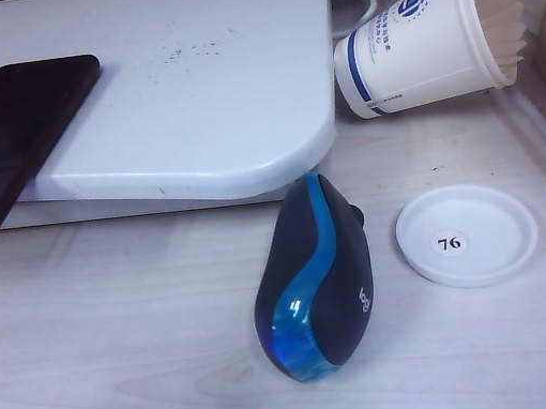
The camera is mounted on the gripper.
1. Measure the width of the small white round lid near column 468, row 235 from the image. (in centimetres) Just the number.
7
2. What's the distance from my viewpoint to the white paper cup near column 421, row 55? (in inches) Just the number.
11
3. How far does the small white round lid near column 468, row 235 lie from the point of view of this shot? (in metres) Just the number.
0.25
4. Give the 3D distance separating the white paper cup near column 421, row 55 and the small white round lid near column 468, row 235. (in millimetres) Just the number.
104
